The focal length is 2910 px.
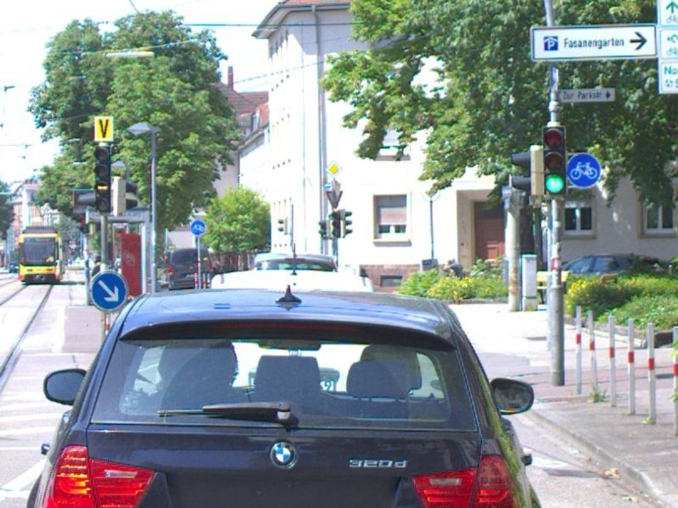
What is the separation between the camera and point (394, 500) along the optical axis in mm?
9054

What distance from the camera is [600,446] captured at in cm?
2509

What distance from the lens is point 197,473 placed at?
9.01m

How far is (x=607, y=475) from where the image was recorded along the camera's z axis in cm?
2201

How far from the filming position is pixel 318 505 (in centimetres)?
908

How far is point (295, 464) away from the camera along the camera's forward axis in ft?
29.4

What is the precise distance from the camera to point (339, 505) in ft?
29.8

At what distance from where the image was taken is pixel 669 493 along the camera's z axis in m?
20.5

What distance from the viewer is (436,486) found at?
29.5ft
